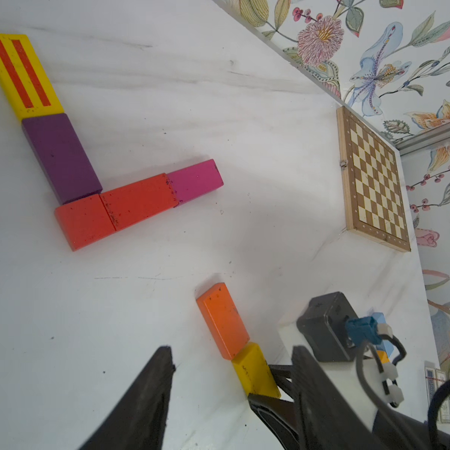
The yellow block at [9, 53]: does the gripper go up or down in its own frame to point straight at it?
The gripper should go up.
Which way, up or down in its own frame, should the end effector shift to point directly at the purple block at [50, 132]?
Move the gripper up.
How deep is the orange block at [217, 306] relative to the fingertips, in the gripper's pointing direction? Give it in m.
0.110 m or so.
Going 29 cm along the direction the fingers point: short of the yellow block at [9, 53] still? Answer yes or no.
no
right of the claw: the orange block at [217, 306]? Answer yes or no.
no
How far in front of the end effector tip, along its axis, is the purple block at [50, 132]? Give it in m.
Looks like 0.125 m.
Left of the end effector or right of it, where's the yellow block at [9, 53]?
Left, judging by the image.
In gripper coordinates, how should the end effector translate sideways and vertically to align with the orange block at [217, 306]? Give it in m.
Go 0.014 m left and 0.084 m down.
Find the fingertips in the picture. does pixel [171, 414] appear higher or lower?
Pixel [171, 414] is lower in the picture.
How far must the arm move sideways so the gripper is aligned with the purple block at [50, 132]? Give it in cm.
13.1 cm left or so.
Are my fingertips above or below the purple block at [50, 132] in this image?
The fingertips appear below the purple block at [50, 132] in the image.
